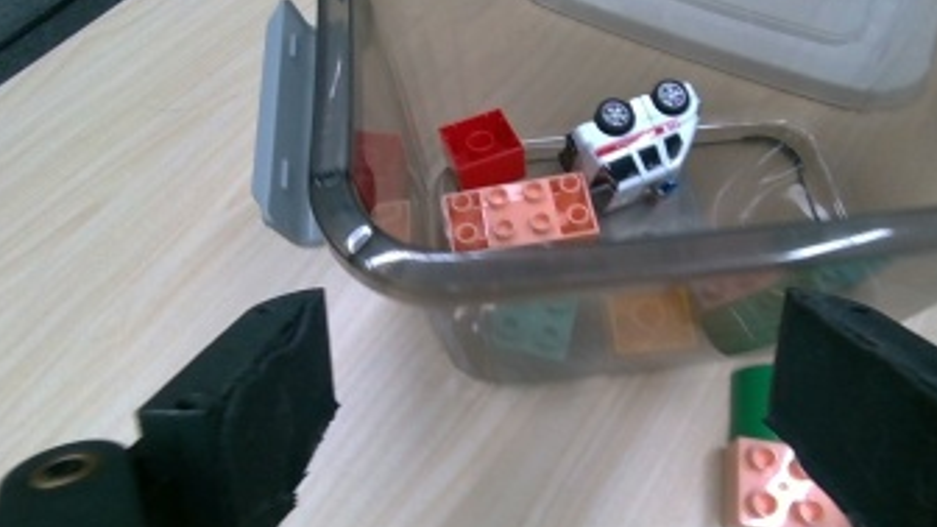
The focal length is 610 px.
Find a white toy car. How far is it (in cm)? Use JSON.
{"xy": [626, 149], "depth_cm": 26.0}
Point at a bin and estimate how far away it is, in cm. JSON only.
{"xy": [865, 191], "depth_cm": 29.7}
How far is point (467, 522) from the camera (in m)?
0.23
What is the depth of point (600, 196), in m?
0.27
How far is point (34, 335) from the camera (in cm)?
27.3
